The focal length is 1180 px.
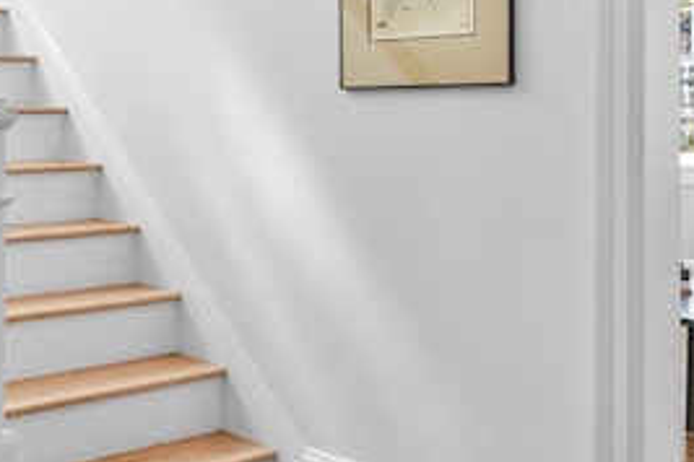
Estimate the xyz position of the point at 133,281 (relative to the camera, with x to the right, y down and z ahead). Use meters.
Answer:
(-0.70, 0.17, 3.85)

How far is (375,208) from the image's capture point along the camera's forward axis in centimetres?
312

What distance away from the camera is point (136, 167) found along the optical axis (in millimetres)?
3858

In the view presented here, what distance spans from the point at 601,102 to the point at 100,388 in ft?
5.22

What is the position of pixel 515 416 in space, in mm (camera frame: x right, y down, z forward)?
(387, 427, 2862)

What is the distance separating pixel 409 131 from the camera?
3018 millimetres

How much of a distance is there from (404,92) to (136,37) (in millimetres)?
1191

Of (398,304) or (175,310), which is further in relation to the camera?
(175,310)

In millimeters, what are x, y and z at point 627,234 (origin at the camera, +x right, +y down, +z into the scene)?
(590, 3, 2585)

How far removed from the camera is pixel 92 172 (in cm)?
395

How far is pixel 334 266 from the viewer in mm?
3254

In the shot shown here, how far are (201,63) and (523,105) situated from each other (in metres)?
1.21

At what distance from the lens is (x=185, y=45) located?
3.63 m

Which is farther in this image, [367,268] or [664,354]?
[367,268]

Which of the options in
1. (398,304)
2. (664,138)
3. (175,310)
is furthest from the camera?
(175,310)

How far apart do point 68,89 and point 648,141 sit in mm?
2246

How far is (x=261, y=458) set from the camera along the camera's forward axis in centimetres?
340

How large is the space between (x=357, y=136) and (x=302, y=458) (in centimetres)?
93

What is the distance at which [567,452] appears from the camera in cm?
276

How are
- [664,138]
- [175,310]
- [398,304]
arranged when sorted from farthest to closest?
[175,310] > [398,304] > [664,138]

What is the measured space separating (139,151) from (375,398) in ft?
4.00

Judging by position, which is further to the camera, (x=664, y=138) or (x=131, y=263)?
(x=131, y=263)

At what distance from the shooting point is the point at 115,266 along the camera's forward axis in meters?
3.81
